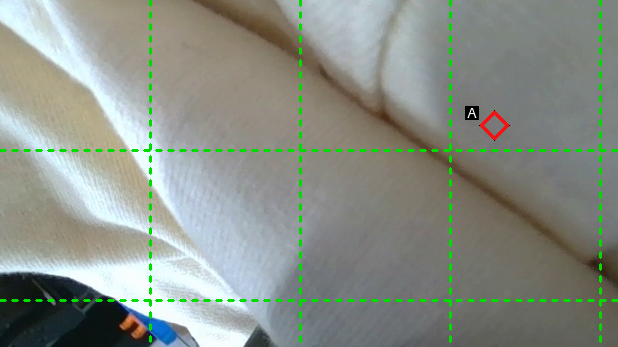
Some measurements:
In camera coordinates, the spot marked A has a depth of 87 mm.
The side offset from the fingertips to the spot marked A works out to 29 mm right.
